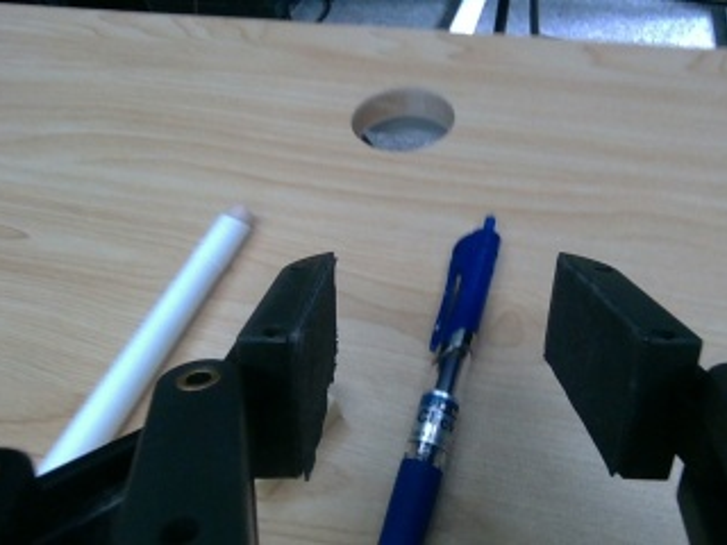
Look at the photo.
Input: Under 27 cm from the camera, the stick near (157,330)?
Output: Yes
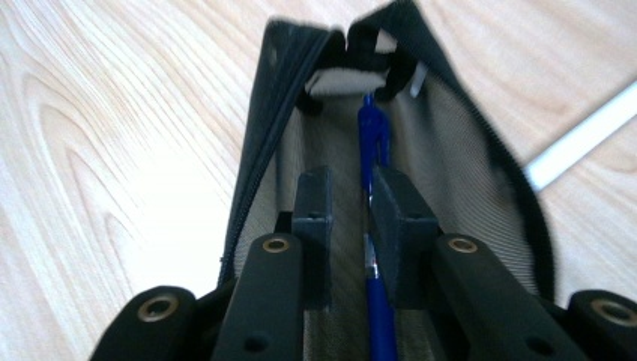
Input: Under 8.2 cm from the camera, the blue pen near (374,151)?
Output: No
